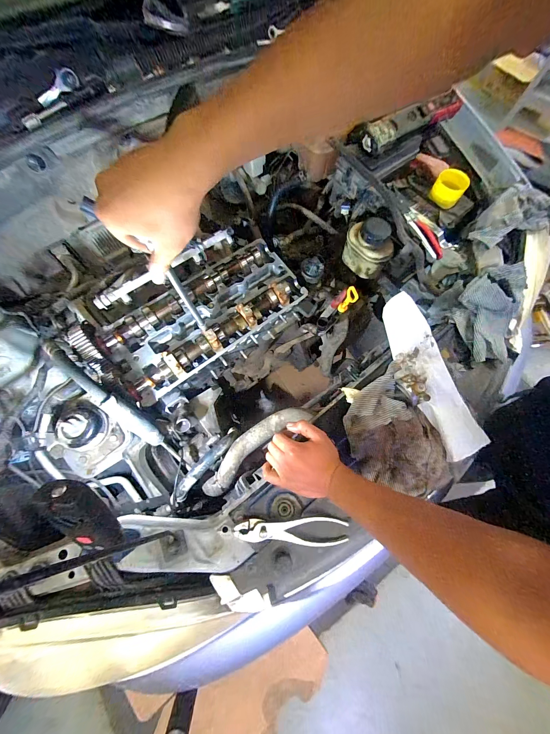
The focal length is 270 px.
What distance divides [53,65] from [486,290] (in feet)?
3.103

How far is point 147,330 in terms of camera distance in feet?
1.886

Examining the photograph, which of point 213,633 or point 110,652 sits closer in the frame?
point 110,652

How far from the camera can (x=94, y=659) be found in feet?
1.204

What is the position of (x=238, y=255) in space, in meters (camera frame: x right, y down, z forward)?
(-0.086, -0.265, 0.636)

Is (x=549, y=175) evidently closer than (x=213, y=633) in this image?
No

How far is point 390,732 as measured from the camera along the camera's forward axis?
100.3 cm

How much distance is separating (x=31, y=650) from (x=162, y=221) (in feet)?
1.864

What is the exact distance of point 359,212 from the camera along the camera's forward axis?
27.59 inches

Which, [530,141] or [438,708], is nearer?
[438,708]

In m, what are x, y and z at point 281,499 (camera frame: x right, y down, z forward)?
(0.011, 0.234, 0.473)

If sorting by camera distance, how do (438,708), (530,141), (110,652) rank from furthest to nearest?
(530,141), (438,708), (110,652)

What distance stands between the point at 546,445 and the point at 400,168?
0.713m

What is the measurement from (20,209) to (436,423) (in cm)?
95.0

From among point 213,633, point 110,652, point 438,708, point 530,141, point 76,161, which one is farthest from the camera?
point 530,141

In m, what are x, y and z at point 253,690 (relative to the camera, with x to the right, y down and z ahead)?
(-0.082, 1.251, 1.035)

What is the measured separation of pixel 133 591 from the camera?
39.8cm

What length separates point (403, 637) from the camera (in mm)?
1109

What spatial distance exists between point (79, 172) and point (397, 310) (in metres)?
0.767

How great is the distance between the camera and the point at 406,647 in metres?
1.098

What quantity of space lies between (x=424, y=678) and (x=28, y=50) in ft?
7.100

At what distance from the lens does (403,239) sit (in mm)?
613

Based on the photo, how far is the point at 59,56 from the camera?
491 mm
